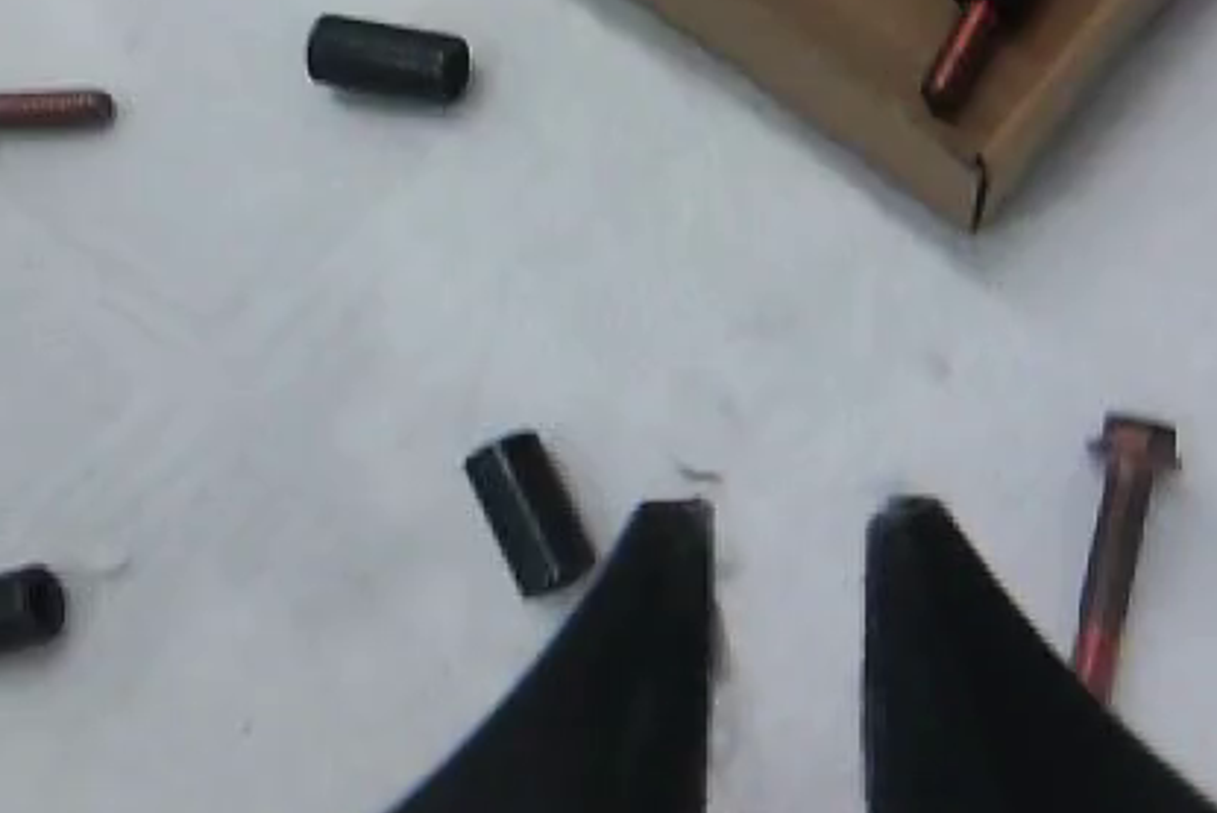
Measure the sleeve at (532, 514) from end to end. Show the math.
Actual size ≈ 3.4 cm
Opposite edges: (497, 438), (565, 587)
Apparent size = √((565 - 497)² + (587 - 438)²) = 164 px
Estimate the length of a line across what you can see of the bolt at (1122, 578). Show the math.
Actual size ≈ 5.6 cm
Opposite edges: (1113, 691), (1136, 417)
Apparent size = √((1136 - 1113)² + (691 - 417)²) = 275 px
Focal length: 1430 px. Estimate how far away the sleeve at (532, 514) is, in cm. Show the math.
Distance = focal length · actual size / apparent size = 1430 · 3.4 / 164 = 29.6 cm
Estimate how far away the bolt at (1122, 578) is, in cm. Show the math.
Distance = focal length · actual size / apparent size = 1430 · 5.6 / 275 = 29.1 cm
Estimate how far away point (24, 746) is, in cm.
30.0
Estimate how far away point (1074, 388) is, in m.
0.306
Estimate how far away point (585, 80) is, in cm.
33.0
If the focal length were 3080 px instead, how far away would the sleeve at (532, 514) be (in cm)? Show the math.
Distance = focal length · actual size / apparent size = 3080 · 3.4 / 164 = 63.9 cm
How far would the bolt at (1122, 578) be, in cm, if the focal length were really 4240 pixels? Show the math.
Distance = focal length · actual size / apparent size = 4240 · 5.6 / 275 = 86.3 cm
